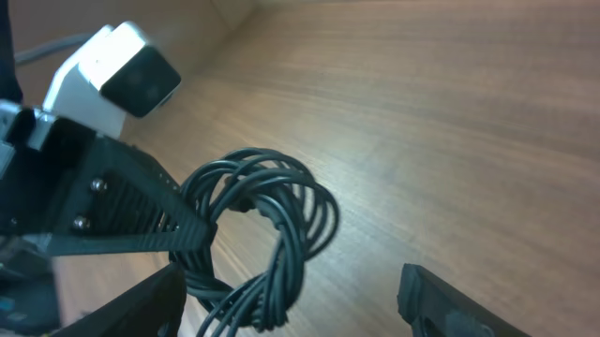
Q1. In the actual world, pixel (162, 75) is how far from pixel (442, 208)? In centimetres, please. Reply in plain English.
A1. The straight-line distance between pixel (162, 75) and pixel (442, 208) is 27.9 cm.

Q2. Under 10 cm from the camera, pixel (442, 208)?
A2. No

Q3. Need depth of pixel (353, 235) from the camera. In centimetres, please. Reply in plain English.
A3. From where the picture was taken, pixel (353, 235) is about 33.6 cm away.

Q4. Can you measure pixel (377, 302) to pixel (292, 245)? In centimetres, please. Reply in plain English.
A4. Between pixel (377, 302) and pixel (292, 245), the distance is 18.5 cm.

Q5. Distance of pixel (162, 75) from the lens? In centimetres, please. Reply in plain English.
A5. The picture puts pixel (162, 75) at a depth of 18.8 cm.

